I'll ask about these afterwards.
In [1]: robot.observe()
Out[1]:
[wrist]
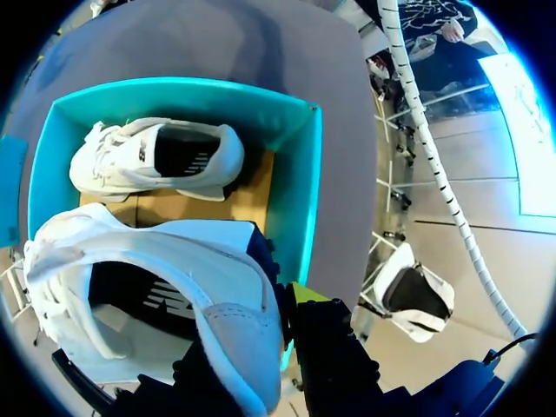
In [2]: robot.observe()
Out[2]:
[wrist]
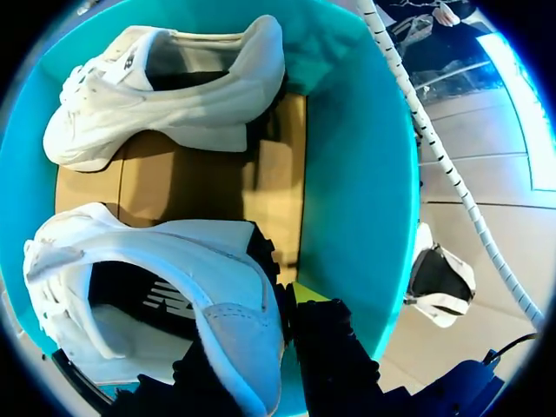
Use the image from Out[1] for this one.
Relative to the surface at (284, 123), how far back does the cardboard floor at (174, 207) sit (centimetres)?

The cardboard floor at (174, 207) is farther by 5 centimeters.

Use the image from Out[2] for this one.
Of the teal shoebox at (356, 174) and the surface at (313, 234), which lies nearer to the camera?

I'd say the teal shoebox at (356, 174).

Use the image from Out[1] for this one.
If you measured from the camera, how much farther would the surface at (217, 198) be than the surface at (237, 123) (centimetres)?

My estimate is 4 centimeters.

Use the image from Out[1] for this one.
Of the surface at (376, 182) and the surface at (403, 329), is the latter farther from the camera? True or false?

True

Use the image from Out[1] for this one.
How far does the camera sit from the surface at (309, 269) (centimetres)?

The surface at (309, 269) sits about 32 centimeters away.

